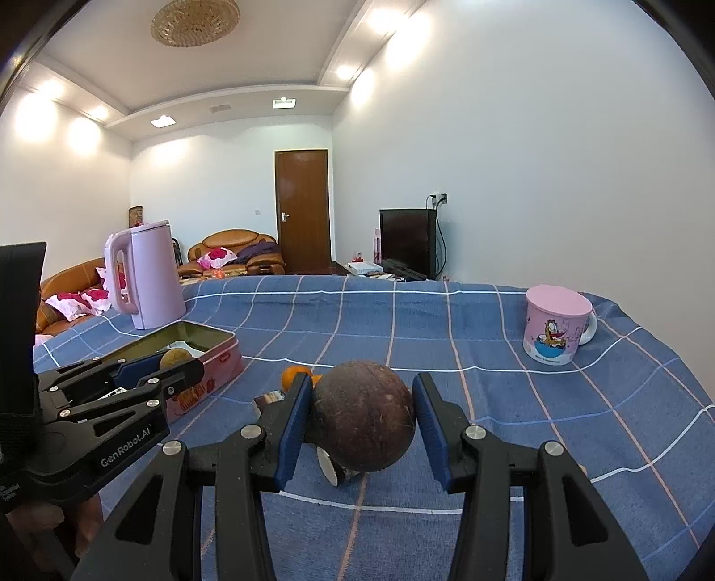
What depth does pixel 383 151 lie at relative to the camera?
2331 millimetres

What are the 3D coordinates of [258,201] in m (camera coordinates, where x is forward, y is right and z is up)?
(3.959, -1.629, 1.692)

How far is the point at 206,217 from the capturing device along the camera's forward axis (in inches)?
146.51

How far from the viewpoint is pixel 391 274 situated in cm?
210.6

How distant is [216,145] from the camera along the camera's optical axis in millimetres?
3435

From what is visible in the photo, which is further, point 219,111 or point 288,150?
point 288,150

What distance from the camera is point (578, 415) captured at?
202 mm

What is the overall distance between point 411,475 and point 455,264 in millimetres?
1617

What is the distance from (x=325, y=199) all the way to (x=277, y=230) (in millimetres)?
944

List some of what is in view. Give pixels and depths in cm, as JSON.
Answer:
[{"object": "larger dark brown fruit", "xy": [363, 413], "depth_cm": 9.7}]

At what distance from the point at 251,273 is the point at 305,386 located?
3333mm

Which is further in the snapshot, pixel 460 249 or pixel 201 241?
pixel 201 241

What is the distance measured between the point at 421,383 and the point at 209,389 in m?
0.27

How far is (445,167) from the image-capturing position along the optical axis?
1.54 metres

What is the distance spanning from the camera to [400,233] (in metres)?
1.94

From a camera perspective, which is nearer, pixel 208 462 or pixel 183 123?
pixel 208 462

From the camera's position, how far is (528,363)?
1.015 feet

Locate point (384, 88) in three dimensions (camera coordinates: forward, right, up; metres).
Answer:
(2.033, 0.239, 2.121)
